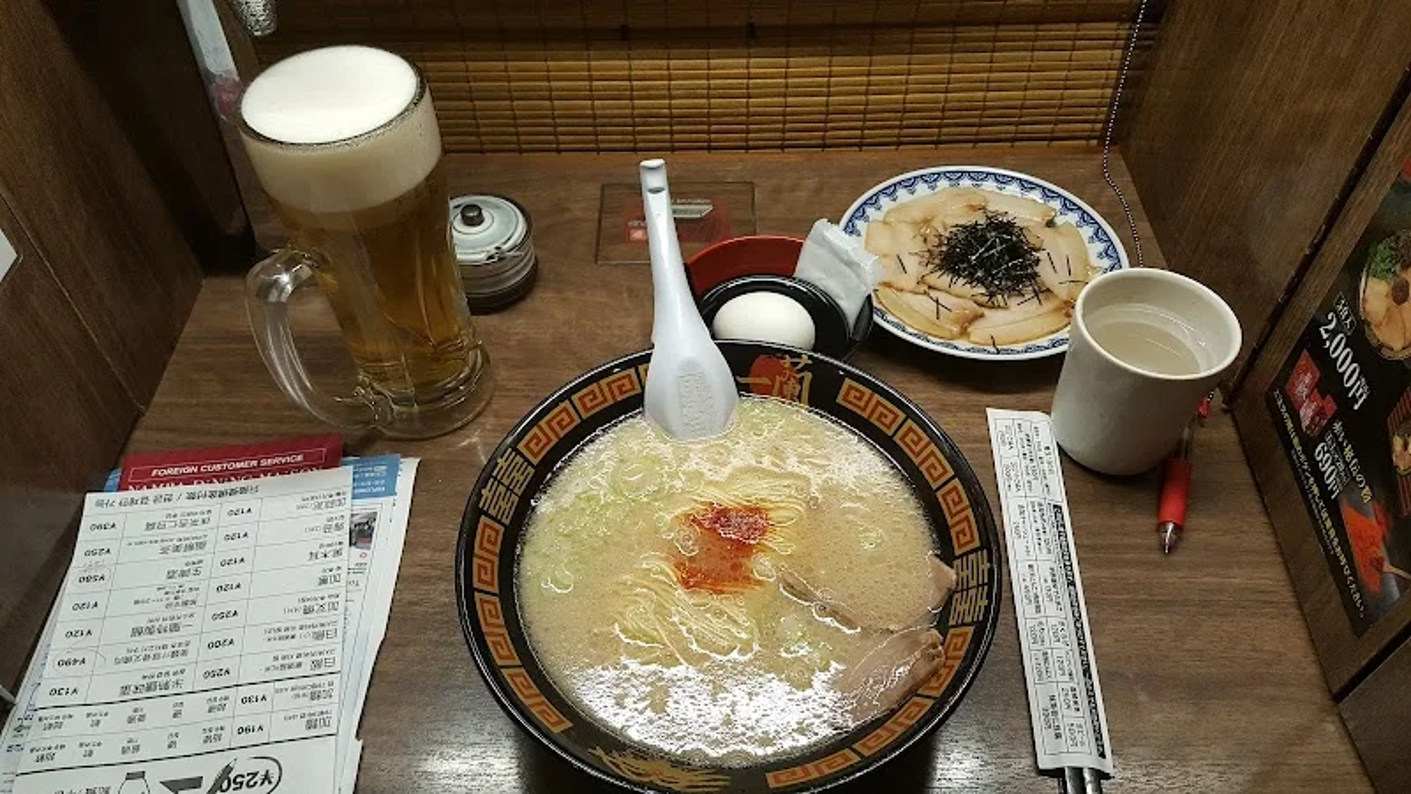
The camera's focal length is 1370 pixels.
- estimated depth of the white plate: 72.5 cm
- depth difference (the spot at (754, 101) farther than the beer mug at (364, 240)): 18.8 cm
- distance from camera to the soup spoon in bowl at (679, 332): 57.7 cm
